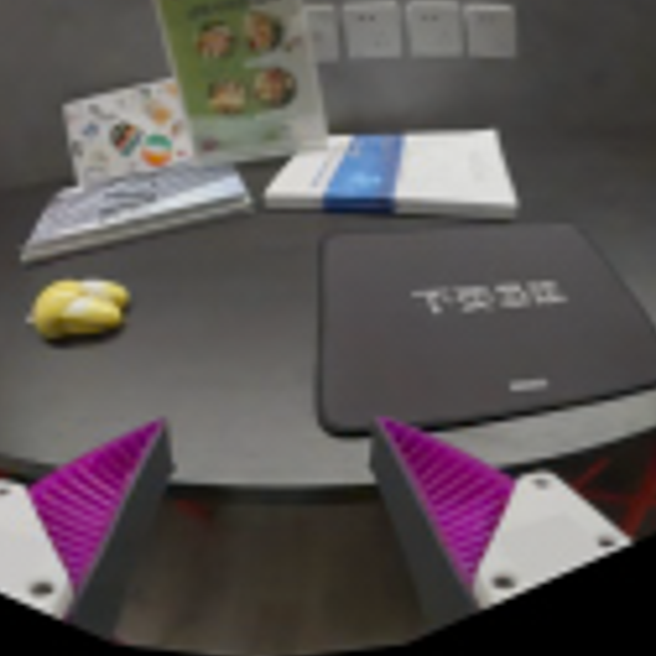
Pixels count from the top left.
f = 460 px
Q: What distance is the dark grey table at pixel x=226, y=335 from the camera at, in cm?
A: 36.5 cm
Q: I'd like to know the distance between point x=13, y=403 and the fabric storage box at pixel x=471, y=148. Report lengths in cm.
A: I can't see the fabric storage box here.
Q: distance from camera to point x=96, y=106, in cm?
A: 61.7 cm
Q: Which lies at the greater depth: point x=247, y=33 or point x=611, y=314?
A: point x=247, y=33
